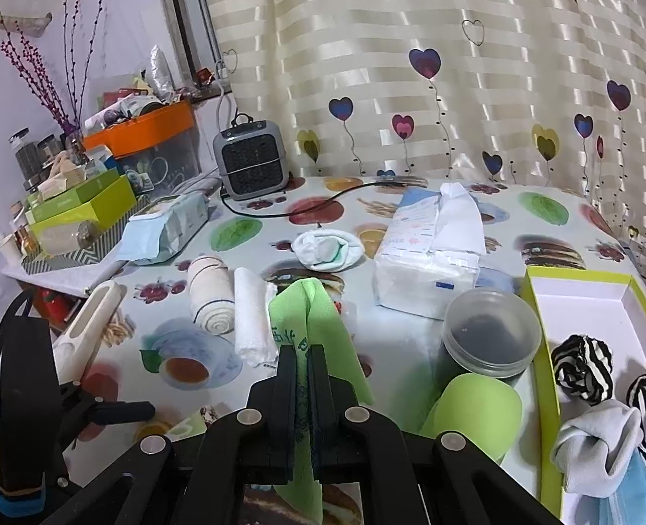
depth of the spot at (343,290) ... 30.5 cm.
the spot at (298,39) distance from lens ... 47.0 cm.
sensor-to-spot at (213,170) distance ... 76.9 cm.
